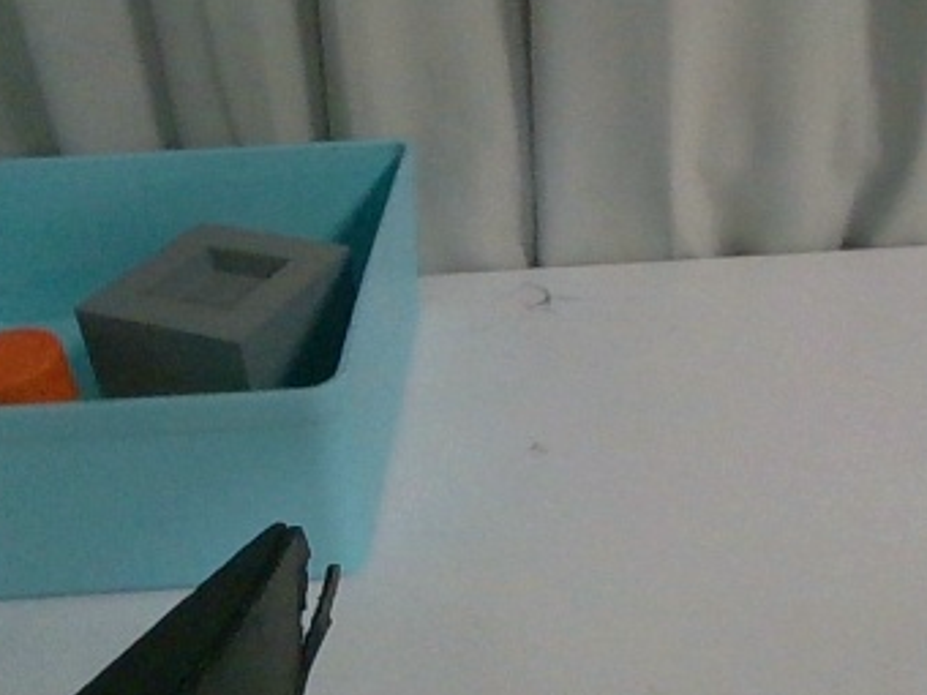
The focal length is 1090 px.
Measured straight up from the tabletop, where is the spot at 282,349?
7 cm
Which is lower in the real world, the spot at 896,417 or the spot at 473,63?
the spot at 896,417
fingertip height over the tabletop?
27 cm
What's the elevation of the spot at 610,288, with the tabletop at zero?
0 cm
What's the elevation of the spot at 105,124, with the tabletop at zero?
12 cm
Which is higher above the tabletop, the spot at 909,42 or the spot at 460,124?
the spot at 909,42
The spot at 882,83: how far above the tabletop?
11 cm
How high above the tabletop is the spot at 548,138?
9 cm
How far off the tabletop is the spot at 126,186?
9 cm
